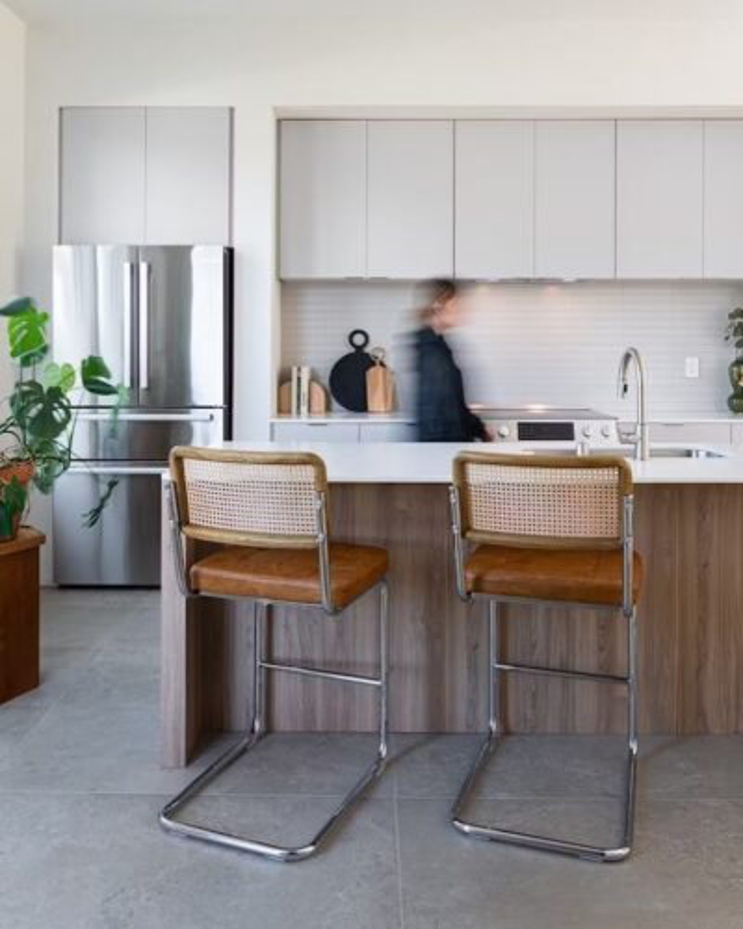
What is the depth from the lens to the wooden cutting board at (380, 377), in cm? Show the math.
Edge pixels: (379, 348), (381, 414)
Real span across the view ≈ 36.9 cm
Span in the image = √((381 - 379)² + (414 - 348)²) = 66 px
Focal length ≈ 950 px
Depth = focal length × real span / span in the image = 950 × 36.9 / 66 = 531.1 cm
